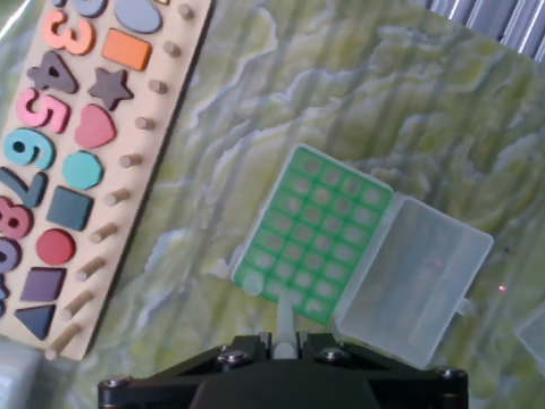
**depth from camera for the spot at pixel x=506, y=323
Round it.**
0.55 m.

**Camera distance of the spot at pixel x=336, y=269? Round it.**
0.41 m.

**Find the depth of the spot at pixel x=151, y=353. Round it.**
0.56 m.

